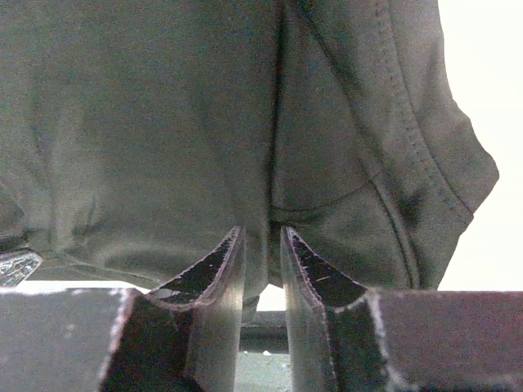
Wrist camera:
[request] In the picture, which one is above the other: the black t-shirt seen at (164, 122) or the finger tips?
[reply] the black t-shirt seen at (164, 122)
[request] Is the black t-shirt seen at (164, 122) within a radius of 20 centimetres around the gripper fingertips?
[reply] yep
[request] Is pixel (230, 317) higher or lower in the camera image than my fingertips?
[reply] lower
